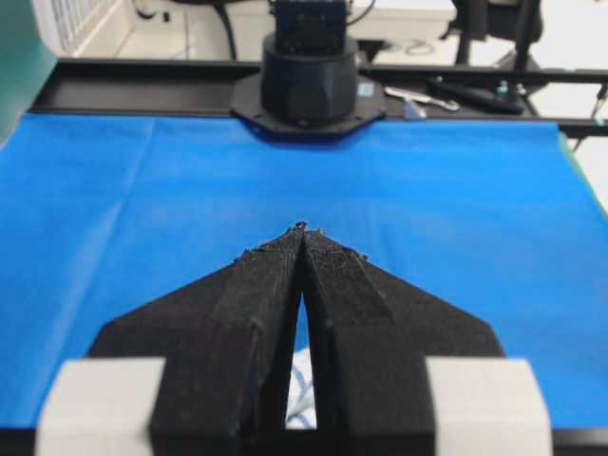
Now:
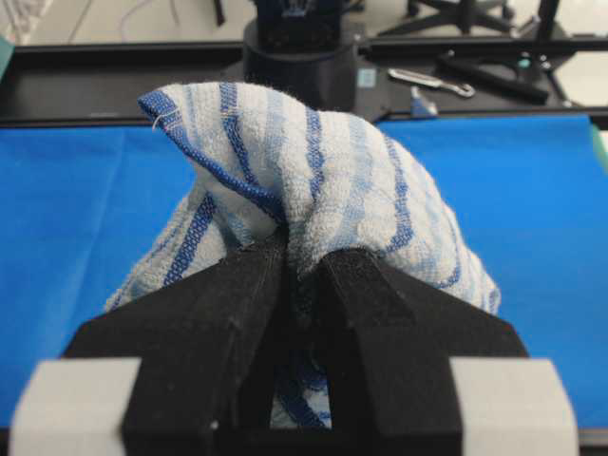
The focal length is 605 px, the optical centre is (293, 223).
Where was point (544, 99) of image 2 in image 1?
[519, 113]
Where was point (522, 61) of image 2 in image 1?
[501, 87]
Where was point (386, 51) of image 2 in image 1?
[384, 76]
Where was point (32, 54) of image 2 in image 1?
[75, 64]
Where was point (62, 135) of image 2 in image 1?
[99, 121]
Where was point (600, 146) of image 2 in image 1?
[567, 148]
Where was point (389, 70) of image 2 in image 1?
[386, 89]
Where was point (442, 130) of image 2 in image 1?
[430, 130]
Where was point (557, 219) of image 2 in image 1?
[527, 196]
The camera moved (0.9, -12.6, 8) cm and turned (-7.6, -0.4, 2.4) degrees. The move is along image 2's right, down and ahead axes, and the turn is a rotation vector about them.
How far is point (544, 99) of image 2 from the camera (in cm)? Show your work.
In image 1: (519, 113)
Lens distortion: small
Corrected for the turn = (519, 113) rotated by (7.6, 0.4, -2.4) degrees = (525, 17)
Disparity in y = 17 - 99 = -82 px
Pixels from centre = 17 - 223 = -206 px
Depth = (focal length × move down - pixels from centre × move ahead) / disparity = (605 × (-12.6) - (-206) × 8) / (-82) = (-7623 - (-1648)) / (-82) = -5975 / (-82) = 72.9 cm
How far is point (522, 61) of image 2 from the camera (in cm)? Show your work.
In image 1: (501, 87)
Lens distortion: small
Corrected for the turn = (501, 87) rotated by (7.6, 0.4, -2.4) degrees = (507, -10)
Disparity in y = -10 - 61 = -71 px
Pixels from centre = -10 - 223 = -233 px
Depth = (focal length × move down - pixels from centre × move ahead) / disparity = (605 × (-12.6) - (-233) × 8) / (-71) = (-7623 - (-1864)) / (-71) = -5759 / (-71) = 81.1 cm
